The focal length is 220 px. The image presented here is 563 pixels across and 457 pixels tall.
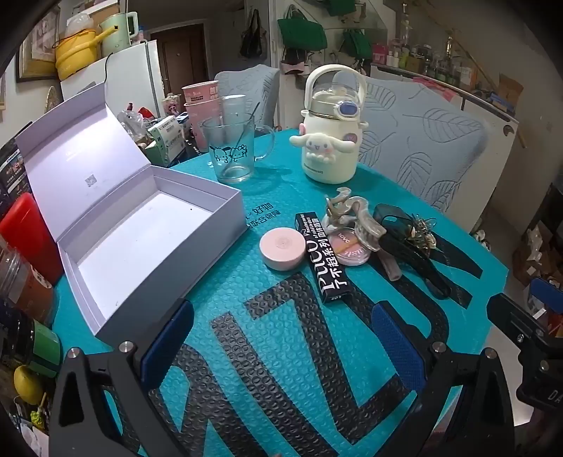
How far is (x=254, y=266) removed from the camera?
0.779 ft

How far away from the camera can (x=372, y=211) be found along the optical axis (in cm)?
30.2

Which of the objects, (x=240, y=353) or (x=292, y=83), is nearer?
(x=240, y=353)

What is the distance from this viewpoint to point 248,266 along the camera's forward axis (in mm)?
239

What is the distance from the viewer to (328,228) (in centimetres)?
25.5

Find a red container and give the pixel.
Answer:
(25,232)

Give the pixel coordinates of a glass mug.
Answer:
(232,151)

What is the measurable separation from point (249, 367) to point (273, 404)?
0.131 ft

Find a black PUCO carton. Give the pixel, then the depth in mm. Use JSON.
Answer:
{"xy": [322, 257], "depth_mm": 220}

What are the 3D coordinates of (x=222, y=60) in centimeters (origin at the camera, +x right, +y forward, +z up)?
(-86.5, 233.3, 264.9)

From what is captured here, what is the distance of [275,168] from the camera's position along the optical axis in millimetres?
393

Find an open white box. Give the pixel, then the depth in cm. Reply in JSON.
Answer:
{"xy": [141, 239], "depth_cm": 26.9}

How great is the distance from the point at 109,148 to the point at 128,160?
5.3 centimetres

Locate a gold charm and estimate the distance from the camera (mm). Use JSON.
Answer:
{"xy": [424, 232], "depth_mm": 230}

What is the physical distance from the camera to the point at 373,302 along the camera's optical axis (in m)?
0.20

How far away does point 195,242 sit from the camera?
0.20 meters

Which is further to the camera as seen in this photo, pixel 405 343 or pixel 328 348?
pixel 328 348

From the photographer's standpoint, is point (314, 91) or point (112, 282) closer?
point (112, 282)

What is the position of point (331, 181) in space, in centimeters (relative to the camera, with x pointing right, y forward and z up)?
(8.4, 33.6, 9.2)

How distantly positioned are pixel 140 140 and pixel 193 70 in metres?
3.64

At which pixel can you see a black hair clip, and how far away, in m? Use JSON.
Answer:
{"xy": [419, 260], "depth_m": 0.210}

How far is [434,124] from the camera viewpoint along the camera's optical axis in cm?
32.9

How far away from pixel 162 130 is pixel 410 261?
1.713ft
